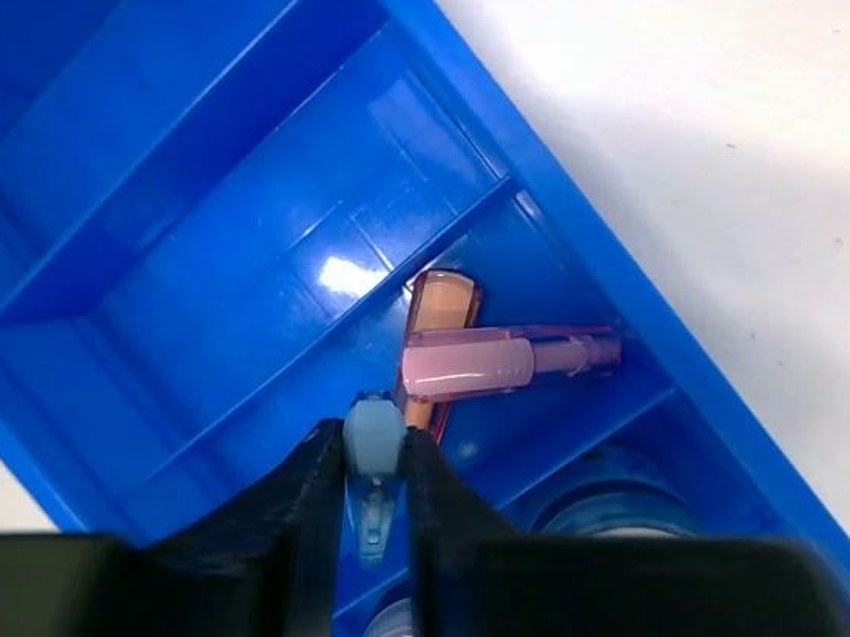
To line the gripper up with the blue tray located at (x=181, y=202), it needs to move 84 mm left.
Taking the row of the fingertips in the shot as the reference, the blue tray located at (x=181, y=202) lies above it.
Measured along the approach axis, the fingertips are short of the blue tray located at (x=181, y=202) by 127 mm.
